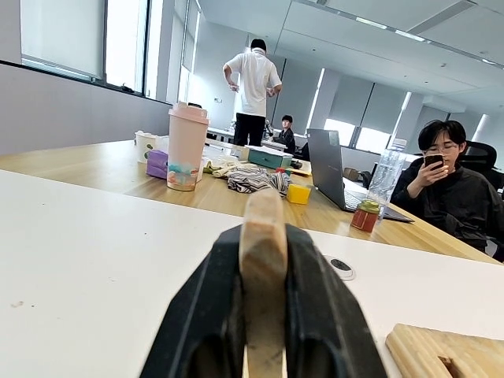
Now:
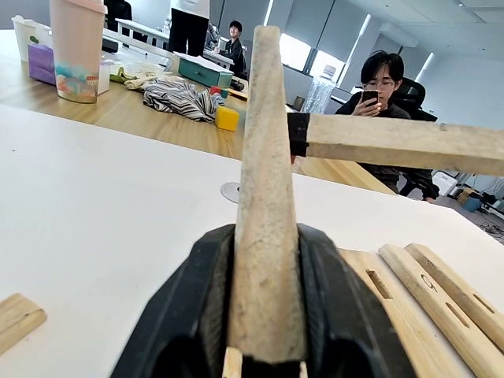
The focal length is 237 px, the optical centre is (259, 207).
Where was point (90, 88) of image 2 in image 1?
[192, 179]
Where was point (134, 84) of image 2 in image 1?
[220, 173]
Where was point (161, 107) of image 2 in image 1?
[243, 189]
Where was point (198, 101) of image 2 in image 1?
[272, 182]
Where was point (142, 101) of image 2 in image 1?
[227, 185]
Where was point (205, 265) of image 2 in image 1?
on the gripper
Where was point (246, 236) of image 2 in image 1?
moved
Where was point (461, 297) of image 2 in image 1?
out of view
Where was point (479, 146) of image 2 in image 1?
out of view
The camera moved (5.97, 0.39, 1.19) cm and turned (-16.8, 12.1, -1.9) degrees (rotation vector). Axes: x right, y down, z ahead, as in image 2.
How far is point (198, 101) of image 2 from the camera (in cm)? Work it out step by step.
Match in image 1: (272, 182)
Lens distortion: small
Corrected for the turn = (272, 182) rotated by (16.8, -12.1, 1.9) degrees = (222, 106)
Disparity in x = 222 - 198 = 24 px
Pixels from centre = 222 - 259 = -37 px
Depth = (focal length · move right - pixels from centre · move ahead) / disparity = (237 · 5.97 - (-37) · 1.19) / 24 = (1414.89 - (-44.03)) / 24 = 1458.92 / 24 = 60.8 cm
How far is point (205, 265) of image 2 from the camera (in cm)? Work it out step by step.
Match in image 1: it moves with the camera, so can't triangulate
Depth by eye ≈ 6.5 cm
